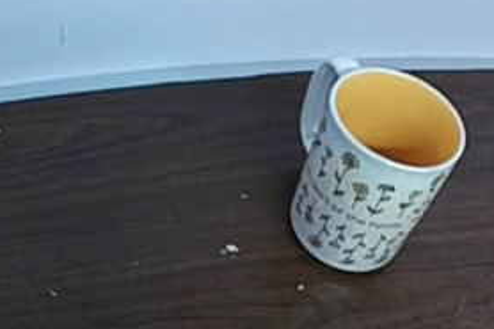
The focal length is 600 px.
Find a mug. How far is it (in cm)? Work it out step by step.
Pixel: (382, 132)
Opposite edges: (347, 269), (397, 71)
Span in pixels = sqrt((397 - 347)**2 + (269 - 71)**2) = 204 px
Actual span ~ 13.9 cm
Distance from the camera = focal length * actual span / span in pixels = 600 * 13.9 / 204 = 40.9 cm
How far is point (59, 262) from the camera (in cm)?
39.0
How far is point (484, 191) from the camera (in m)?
0.498
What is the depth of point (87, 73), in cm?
51.0
